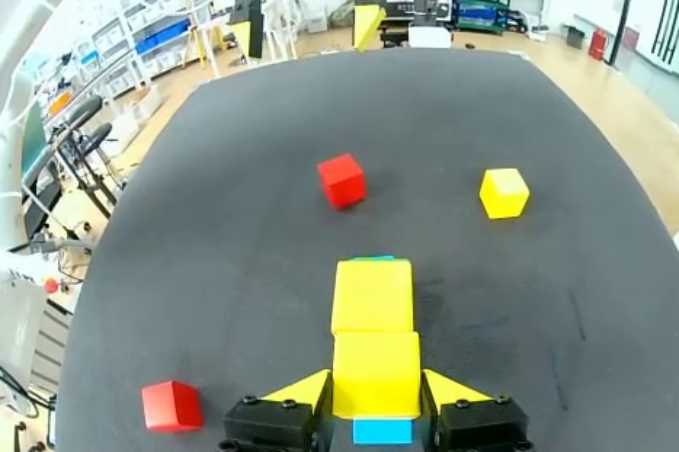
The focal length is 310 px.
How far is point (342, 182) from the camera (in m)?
0.24
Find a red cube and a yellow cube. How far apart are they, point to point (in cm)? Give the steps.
Red cube: at (340, 175), depth ~ 24.1 cm
Yellow cube: at (505, 192), depth ~ 22.7 cm
Offset across the image ~ 13.2 cm
Depth offset = 24.1 - 22.7 = 1.4 cm
Distance = sqrt(offset across the image**2 + depth offset**2) = sqrt(13.2**2 + 1.4**2) = 13.3 cm
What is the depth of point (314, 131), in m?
0.33
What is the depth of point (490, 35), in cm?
271.8
